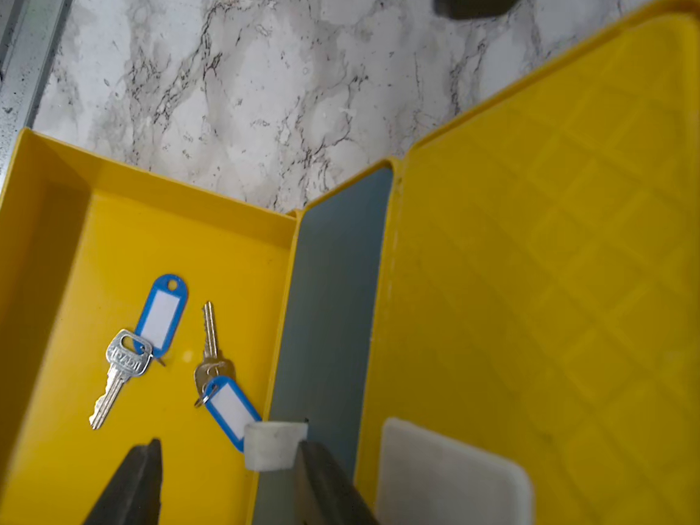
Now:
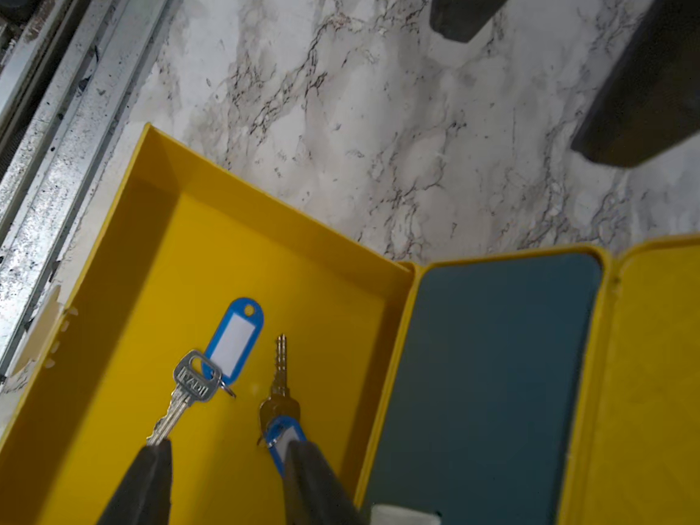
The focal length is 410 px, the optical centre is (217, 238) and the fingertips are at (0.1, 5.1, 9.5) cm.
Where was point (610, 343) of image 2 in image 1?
[394, 235]
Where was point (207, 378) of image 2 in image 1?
[139, 353]
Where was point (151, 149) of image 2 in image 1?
[39, 153]
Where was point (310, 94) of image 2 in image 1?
[208, 76]
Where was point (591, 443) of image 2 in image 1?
[382, 322]
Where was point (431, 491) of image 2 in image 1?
[305, 400]
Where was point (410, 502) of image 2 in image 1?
[289, 415]
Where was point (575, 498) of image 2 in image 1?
[373, 371]
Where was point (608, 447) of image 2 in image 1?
[391, 321]
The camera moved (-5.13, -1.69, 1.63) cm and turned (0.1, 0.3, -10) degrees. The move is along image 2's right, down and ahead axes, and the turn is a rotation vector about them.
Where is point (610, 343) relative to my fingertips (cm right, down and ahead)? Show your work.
Same point in image 1: (394, 235)
Lens distortion: small
With the camera's turn undone = (394, 235) rotated by (-0.1, -0.3, 10) degrees = (389, 266)
Shift in x = 389 − 610 = -221 px
Pixels from centre = 389 − 217 = 172 px
Depth = (focal length × move right − pixels from centre × move ahead) ÷ shift = (410 × (-5.13) − 172 × 1.63) ÷ (-221) = (-2103.3 − 280.36) ÷ (-221) = -2383.66 ÷ (-221) = 10.8 cm
Right of the camera ≈ 10.4 cm
Down from the camera ≈ 2.6 cm
From the fingertips = (right, down, depth) − fingertips = (10.4, 2.6, 10.8) − (0.1, 5.1, 9.5) = (10.3, -2.5, 1.3) cm
Between the fingers? no
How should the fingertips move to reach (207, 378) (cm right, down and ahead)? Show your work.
Same point in image 1: (139, 353)
Lens distortion: small
With the camera's turn undone = (139, 353) rotated by (-0.1, -0.3, 10) degrees = (118, 338)
Shift in x = 118 − 207 = -89 px
Pixels from centre = 118 − 217 = -99 px
Depth = (focal length × move right − pixels from centre × move ahead) ÷ shift = (410 × (-5.13) − (-99) × 1.63) ÷ (-89) = (-2103.3 − (-161.37)) ÷ (-89) = -1941.93 ÷ (-89) = 21.8 cm
Right of the camera ≈ -0.5 cm
Down from the camera ≈ 6.9 cm
From the fingertips = (right, down, depth) − fingertips = (-0.5, 6.9, 21.8) − (0.1, 5.1, 9.5) = (-0.6, 1.8, 12.3) cm
Between the fingers? no
